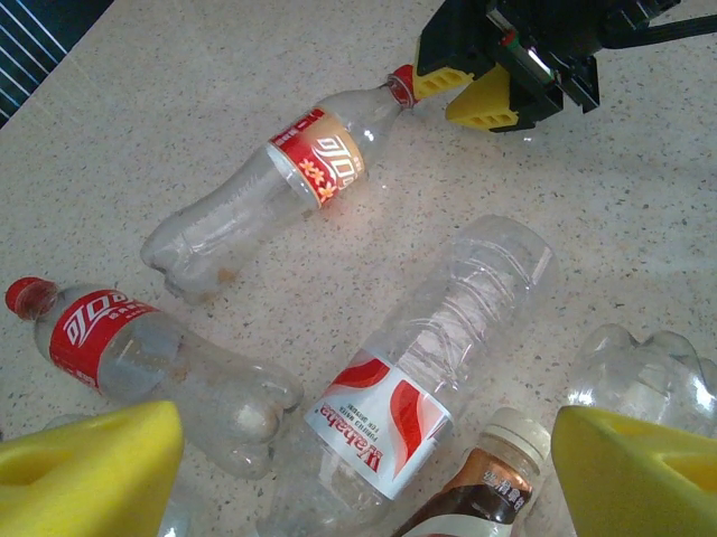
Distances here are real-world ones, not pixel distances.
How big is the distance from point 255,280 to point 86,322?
112 mm

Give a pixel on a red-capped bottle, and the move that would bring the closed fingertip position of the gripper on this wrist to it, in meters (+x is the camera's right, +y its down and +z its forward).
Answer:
[123, 347], offset (-0.140, 0.013, 0.163)

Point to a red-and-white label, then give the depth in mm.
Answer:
(387,418), 202 mm

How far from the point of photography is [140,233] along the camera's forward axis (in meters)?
0.38

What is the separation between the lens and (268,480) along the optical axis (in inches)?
10.29

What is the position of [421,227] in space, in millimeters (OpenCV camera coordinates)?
(46, -29, 319)

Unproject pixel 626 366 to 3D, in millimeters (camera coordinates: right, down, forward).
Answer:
(135, 50, 217)

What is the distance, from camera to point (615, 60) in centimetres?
35.1

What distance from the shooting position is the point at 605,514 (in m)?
0.07

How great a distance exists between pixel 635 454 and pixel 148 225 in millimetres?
391

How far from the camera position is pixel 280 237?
0.34m

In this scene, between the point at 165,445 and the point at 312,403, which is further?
the point at 312,403

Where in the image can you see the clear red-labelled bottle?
[320, 156]

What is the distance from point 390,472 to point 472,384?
2.32 inches

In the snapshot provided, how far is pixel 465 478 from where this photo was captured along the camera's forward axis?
0.21 meters

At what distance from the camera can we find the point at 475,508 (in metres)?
0.20

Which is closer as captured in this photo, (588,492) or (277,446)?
(588,492)

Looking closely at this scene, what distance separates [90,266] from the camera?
1.216ft

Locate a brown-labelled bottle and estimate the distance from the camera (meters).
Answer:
[493, 481], 0.203 meters

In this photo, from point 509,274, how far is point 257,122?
0.944ft
